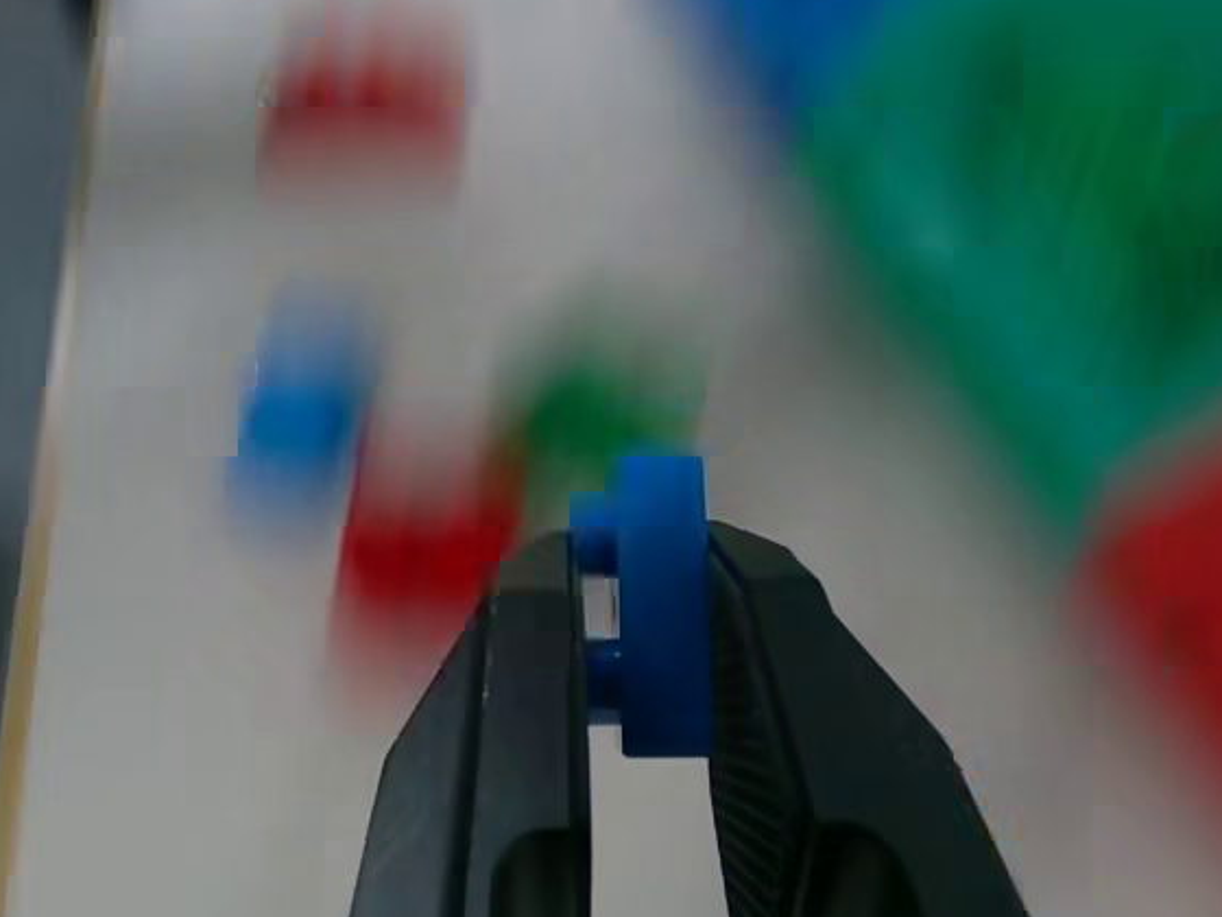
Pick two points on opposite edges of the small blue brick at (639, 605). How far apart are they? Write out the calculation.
True size ≈ 3.1 cm
Edges: (638, 457), (642, 756)
Apparent size = √((642 - 638)² + (756 - 457)²) = 299 px
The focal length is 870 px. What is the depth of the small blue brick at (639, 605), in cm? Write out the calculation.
Depth = focal length × true size / apparent size = 870 × 3.1 / 299 = 9.0 cm
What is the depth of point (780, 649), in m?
0.07
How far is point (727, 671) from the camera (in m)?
0.08
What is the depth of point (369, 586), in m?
0.15
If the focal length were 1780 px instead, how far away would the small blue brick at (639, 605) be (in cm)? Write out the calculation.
Depth = focal length × true size / apparent size = 1780 × 3.1 / 299 = 18.5 cm
